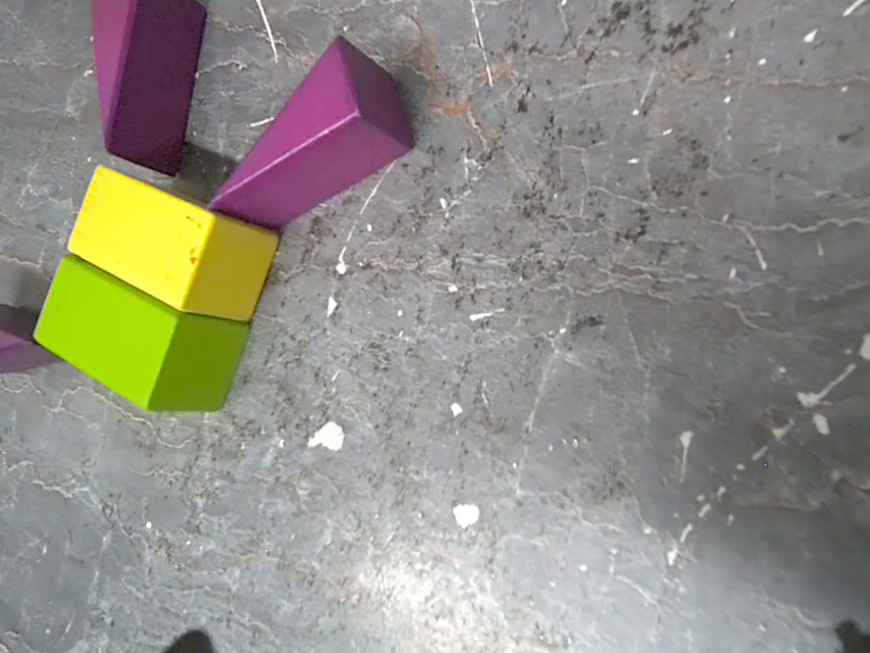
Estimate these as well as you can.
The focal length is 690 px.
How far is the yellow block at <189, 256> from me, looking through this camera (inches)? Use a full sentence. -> In this image, the depth of the yellow block at <189, 256> is roughly 8 inches.
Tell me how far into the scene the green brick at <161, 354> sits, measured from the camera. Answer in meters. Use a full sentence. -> The green brick at <161, 354> is at a depth of 0.21 meters.
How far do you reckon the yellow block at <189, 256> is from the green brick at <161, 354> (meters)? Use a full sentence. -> Taking depth into account, the yellow block at <189, 256> and the green brick at <161, 354> are 0.03 meters apart.
